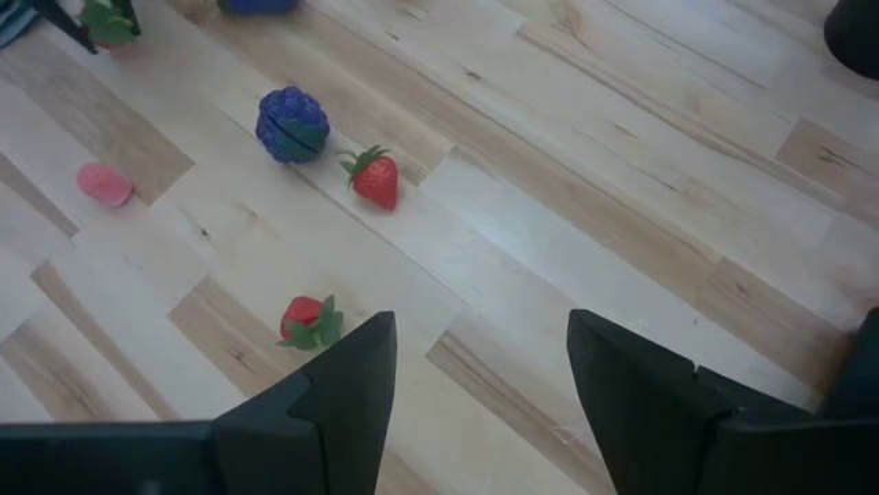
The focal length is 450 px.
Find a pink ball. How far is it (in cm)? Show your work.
Location: (102, 180)
Edge pixels: (96, 198), (112, 166)
Apparent size = √((112 - 96)² + (198 - 166)²) = 36 px
Real size ≈ 2.6 cm
Distance = focal length × real size / apparent size = 450 × 2.6 / 36 = 32.5 cm
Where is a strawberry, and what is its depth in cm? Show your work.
Location: (371, 169)
Edge pixels: (350, 178), (397, 178)
Apparent size = 397 - 350 = 47 px
Real size ≈ 3.2 cm
Distance = focal length × real size / apparent size = 450 × 3.2 / 47 = 30.6 cm
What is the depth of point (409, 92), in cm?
35.5
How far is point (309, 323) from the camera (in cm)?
26.9
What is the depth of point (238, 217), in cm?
32.3
